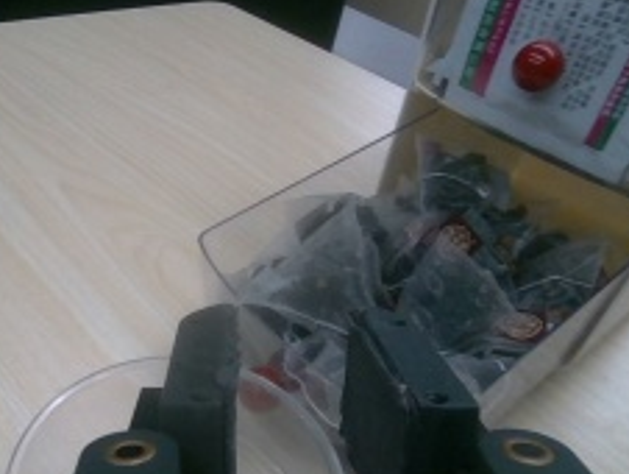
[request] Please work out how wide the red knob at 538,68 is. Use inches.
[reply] About 0.7in, judging by the image.
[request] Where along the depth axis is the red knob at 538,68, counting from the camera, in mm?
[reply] The depth is 213mm.
